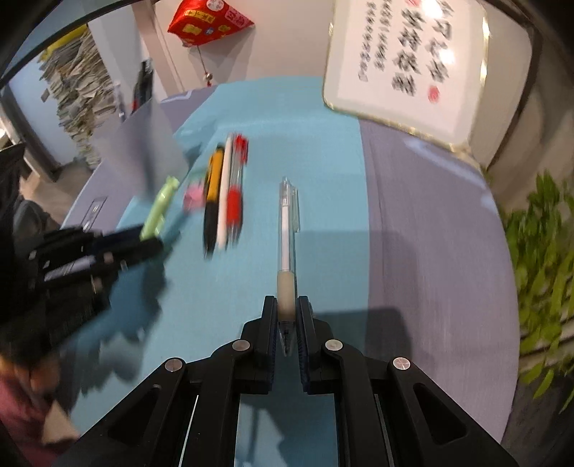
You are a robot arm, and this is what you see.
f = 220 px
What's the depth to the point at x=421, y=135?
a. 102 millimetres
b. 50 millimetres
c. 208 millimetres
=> c
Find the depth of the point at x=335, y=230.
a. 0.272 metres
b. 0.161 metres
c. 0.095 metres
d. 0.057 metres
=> b
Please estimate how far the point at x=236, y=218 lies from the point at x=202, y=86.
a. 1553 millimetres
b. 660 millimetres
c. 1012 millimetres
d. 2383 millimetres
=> b
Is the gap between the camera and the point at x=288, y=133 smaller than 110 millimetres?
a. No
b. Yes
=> a
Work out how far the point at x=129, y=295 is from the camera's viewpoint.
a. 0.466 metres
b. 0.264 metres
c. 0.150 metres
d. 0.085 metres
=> c
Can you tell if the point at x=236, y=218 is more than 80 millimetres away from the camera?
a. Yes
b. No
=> a
